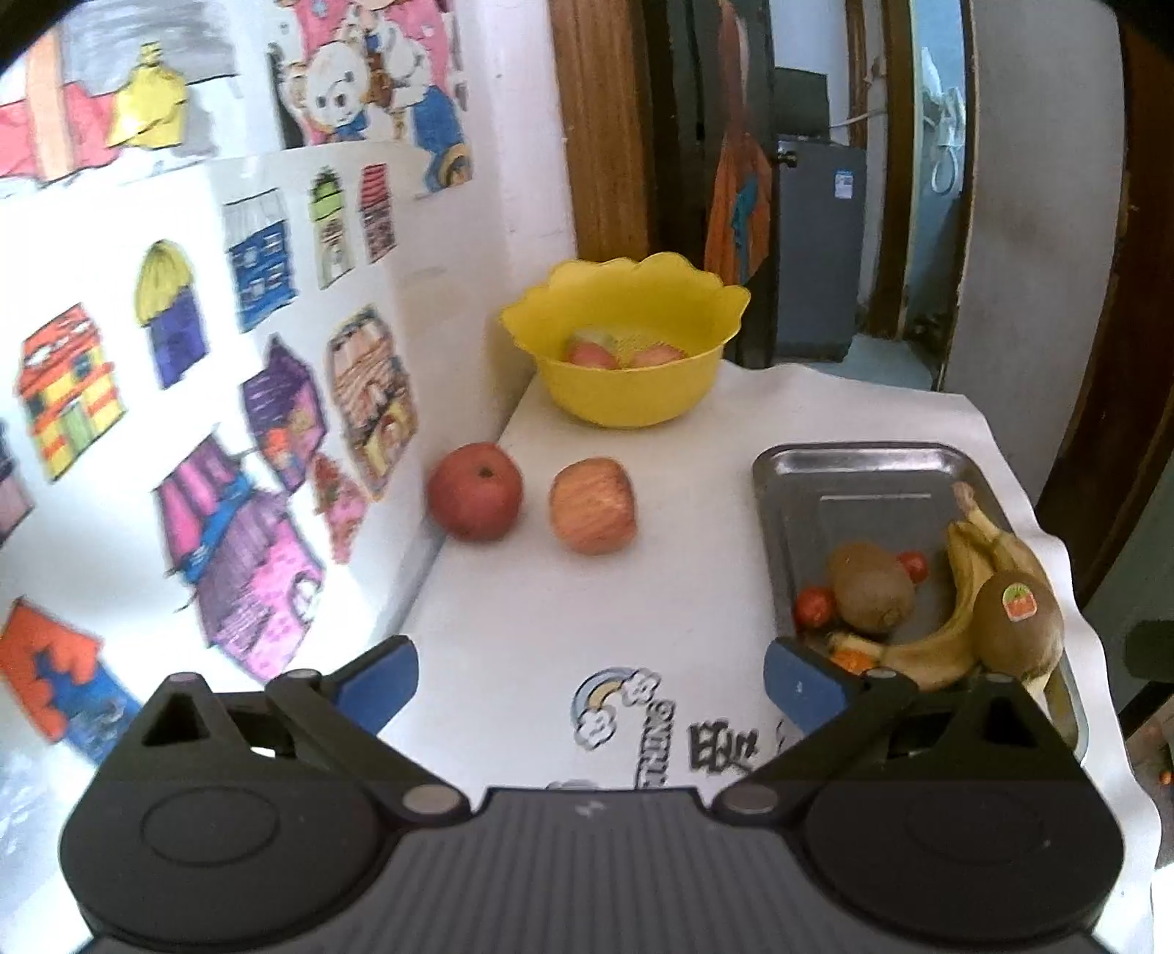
The direct distance between the metal tray located at column 821, row 494 and the dark red round apple located at column 475, row 488 works out to 263 mm.
Out of the yellow bowl and the dark red round apple, closest to the camera is the dark red round apple.
From the image, the width of the dark red round apple is estimated at 67 mm.
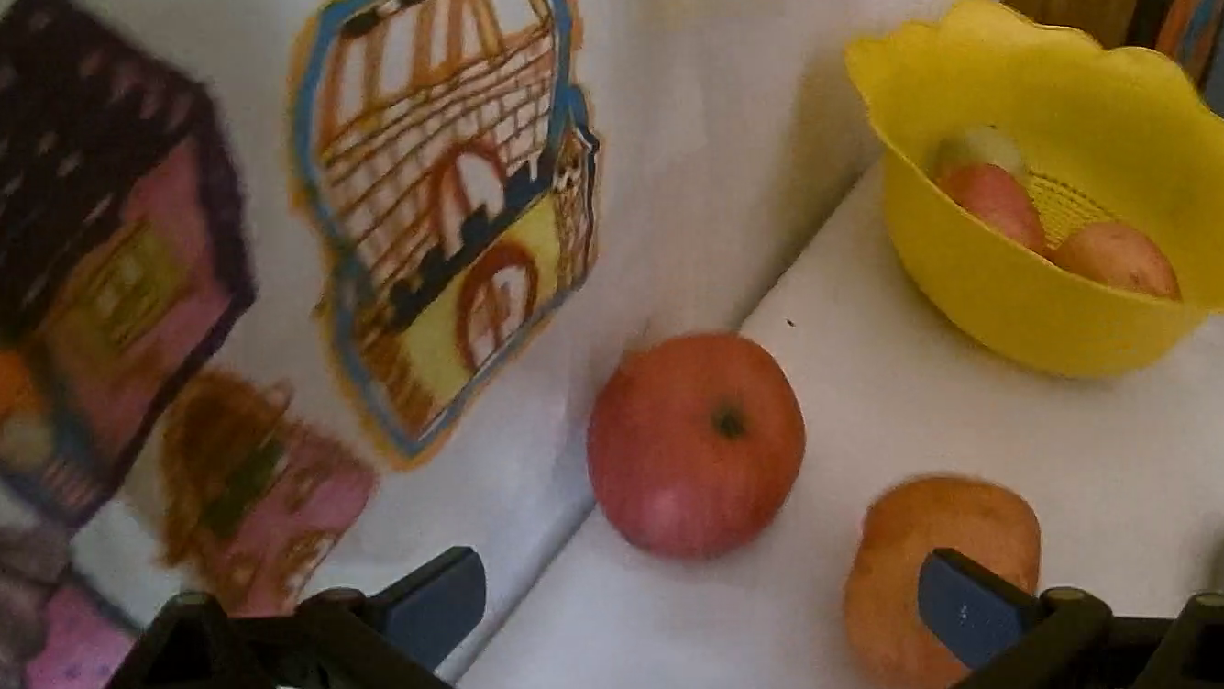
The direct distance between the round tan fruit located at column 1117, row 255 and the yellow bowl located at column 1117, row 135 works out to 107 mm.
Out of the yellow bowl and the dark red round apple located at column 694, row 446, closest to the camera is the dark red round apple.
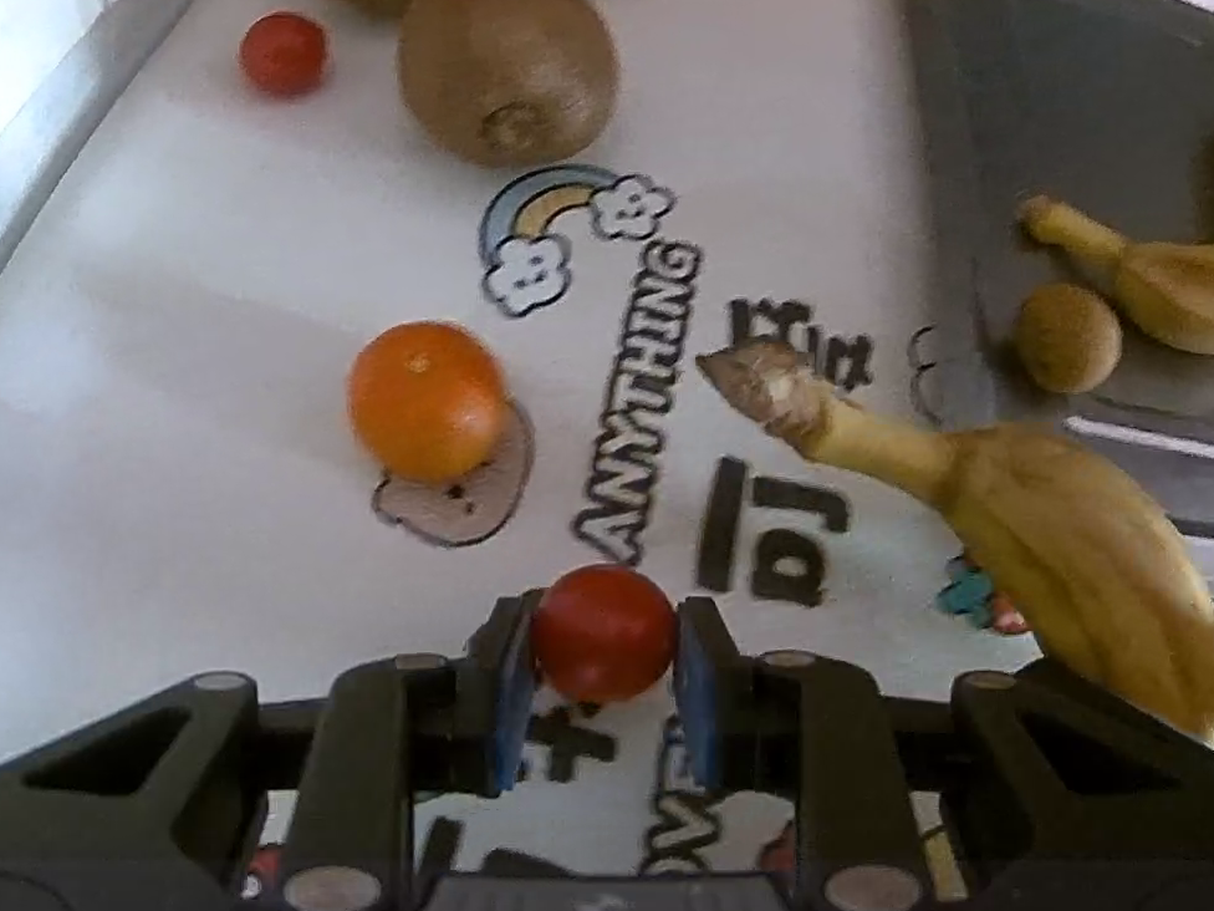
The direct distance between the small orange located at column 426, row 392 and the small round brown fruit located at column 1069, row 330 works out to 157 mm.
Out of the metal tray and the small orange, closest to the camera is the small orange.
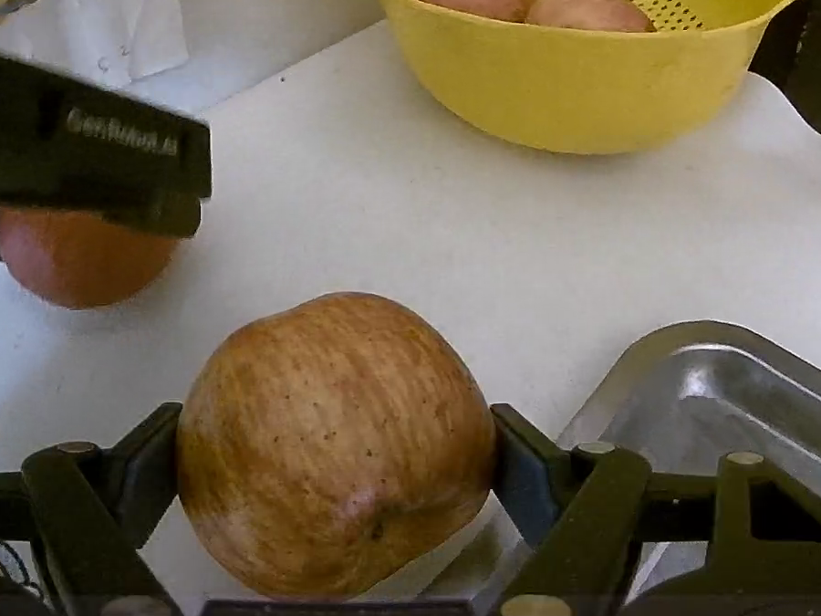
The direct distance between the metal tray located at column 701, row 391 and the round tan fruit located at column 337, row 437 works out to 150 mm.
Out of the metal tray and the round tan fruit located at column 337, row 437, closest to the camera is the round tan fruit.
